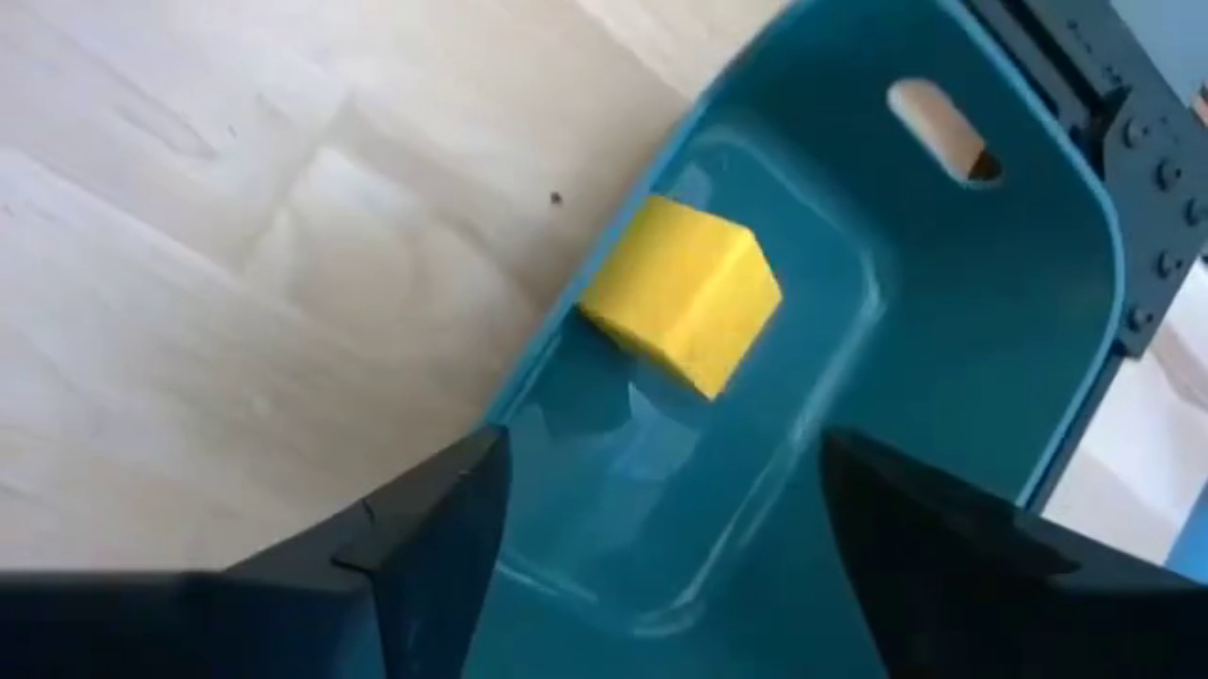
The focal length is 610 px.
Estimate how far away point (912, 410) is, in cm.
15.9
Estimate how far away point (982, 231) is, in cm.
14.7
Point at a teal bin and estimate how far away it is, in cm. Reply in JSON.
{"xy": [982, 283], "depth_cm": 15.4}
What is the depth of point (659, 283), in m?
0.126
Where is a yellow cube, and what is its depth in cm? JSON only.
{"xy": [684, 293], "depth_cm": 12.6}
